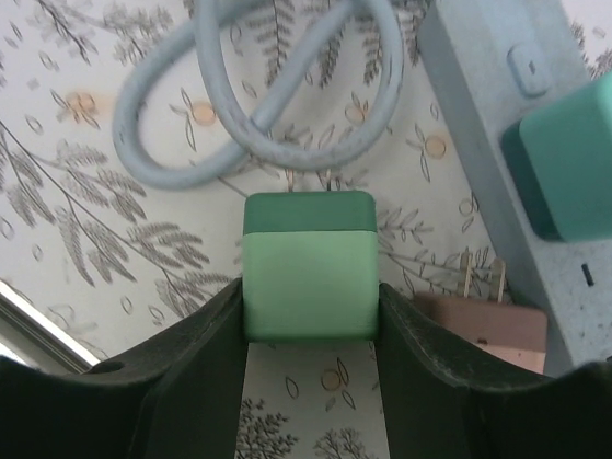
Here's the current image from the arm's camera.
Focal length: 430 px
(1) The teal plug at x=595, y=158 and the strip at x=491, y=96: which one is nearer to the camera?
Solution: The teal plug.
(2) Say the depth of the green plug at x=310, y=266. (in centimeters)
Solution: 12.8cm.
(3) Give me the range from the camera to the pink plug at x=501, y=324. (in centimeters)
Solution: 13.7cm.
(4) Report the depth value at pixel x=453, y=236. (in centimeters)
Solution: 16.5cm.
